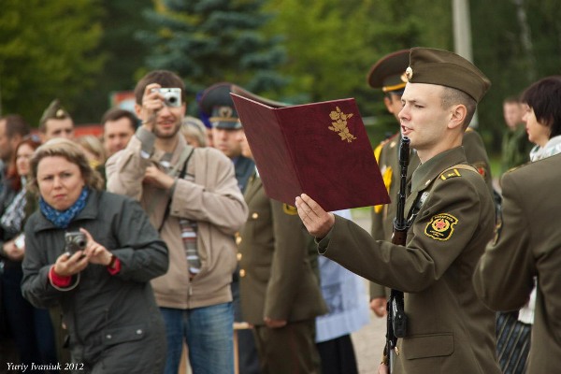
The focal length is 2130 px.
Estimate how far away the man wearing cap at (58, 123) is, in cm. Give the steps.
Edges: (56, 98), (56, 137)
True size ≈ 33.3 cm
Size in the image = 137 - 98 = 39 px
Distance from the camera = focal length · true size / size in the image = 2130 · 33.3 / 39 = 1818.7 cm
